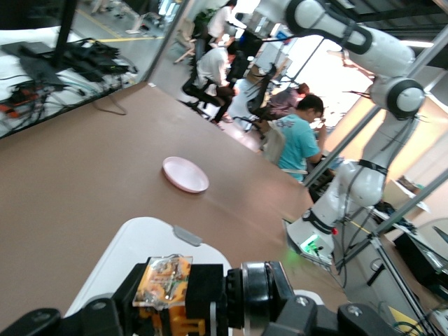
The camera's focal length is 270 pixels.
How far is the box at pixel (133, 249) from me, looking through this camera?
around 17.9 inches

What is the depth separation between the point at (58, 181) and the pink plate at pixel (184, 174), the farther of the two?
around 13.8 inches

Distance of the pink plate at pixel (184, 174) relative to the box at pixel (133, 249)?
around 22.7 inches

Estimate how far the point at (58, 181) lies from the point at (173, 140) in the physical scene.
around 23.2 inches

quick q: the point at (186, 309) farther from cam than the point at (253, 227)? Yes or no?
no

